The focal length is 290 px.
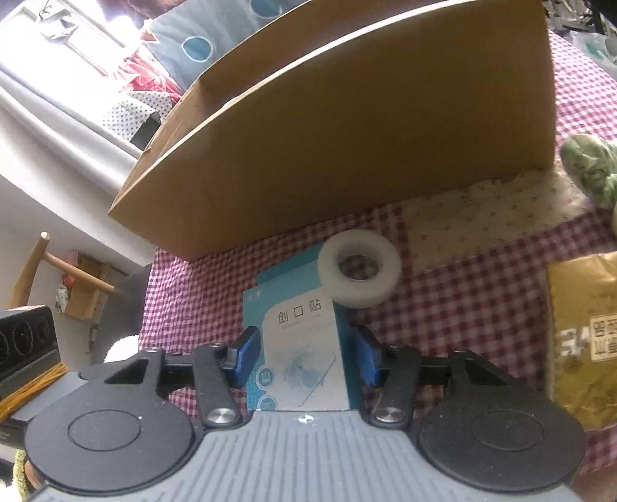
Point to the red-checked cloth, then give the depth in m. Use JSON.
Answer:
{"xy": [463, 309], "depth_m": 0.133}

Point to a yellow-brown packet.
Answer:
(586, 348)

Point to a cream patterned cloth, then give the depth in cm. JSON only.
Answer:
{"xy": [482, 216], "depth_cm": 14.6}

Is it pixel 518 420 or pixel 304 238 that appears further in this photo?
pixel 304 238

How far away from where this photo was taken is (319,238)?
0.210 metres

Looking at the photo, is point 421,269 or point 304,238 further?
point 304,238

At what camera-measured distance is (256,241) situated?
25.0 centimetres

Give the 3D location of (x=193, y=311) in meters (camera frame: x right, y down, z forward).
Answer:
(-0.110, 0.045, 0.260)

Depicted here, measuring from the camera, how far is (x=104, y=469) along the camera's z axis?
0.032 metres

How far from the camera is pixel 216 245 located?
264 millimetres

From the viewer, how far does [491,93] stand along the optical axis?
99mm

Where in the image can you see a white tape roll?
(361, 272)

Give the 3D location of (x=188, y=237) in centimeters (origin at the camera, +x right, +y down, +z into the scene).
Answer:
(-11.4, -2.6, 25.7)

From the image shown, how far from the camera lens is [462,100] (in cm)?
10.7

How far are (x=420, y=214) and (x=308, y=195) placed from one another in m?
0.074

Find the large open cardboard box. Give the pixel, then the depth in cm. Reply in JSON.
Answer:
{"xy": [347, 135], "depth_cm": 14.1}

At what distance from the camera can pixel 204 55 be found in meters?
1.353

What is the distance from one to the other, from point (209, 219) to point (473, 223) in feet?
0.643

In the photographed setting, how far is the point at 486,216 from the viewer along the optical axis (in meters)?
0.144

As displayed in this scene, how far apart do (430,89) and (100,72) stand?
2.512 m

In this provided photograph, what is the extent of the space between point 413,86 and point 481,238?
9.0 centimetres

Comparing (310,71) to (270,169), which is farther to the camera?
(270,169)
